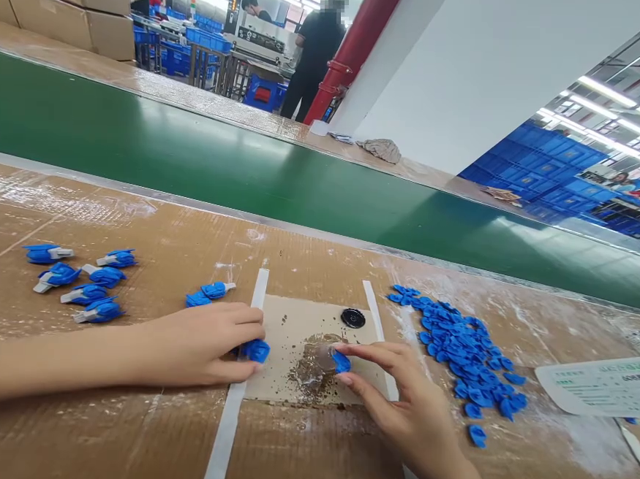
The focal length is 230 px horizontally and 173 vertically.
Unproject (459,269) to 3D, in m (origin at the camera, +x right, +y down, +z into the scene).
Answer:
(0.305, 0.091, 0.587)

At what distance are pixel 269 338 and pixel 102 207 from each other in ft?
1.11

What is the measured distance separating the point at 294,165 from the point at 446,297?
74.75 inches

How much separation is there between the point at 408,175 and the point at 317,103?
1.08 m

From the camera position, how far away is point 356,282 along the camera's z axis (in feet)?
1.30

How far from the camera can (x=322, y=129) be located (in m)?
1.13

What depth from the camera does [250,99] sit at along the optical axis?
2649mm

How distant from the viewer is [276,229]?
16.39 inches

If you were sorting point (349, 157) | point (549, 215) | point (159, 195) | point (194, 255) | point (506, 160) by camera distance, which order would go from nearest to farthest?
point (194, 255) < point (159, 195) < point (349, 157) < point (506, 160) < point (549, 215)

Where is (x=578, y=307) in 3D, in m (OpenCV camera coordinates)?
(0.627, 0.227, 0.689)

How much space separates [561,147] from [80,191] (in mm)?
2261

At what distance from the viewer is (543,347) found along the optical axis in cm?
48.0

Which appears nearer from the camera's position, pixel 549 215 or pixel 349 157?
pixel 349 157

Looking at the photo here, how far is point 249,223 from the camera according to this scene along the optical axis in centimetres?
40.0

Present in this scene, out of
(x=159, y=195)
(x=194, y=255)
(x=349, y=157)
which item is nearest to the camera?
(x=194, y=255)

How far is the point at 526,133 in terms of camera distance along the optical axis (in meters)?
1.79

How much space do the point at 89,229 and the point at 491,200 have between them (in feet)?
5.37

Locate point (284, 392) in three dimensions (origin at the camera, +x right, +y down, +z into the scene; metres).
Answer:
(-0.036, 0.202, 0.219)

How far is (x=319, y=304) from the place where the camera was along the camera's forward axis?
0.32 meters

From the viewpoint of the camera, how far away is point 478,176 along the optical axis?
1968mm

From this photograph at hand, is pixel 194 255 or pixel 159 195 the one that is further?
pixel 159 195

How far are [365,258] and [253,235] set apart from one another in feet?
0.71
